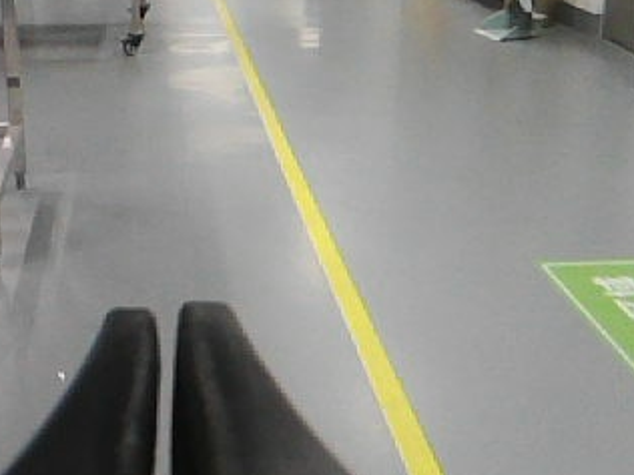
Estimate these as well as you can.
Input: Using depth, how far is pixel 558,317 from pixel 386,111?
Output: From pixel 558,317 to pixel 386,111 it is 154 cm.
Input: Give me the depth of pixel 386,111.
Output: From the viewpoint of this photo, pixel 386,111 is 361 cm away.
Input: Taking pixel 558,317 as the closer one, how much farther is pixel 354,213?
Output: The front-to-back separation from pixel 558,317 back to pixel 354,213 is 48 cm.
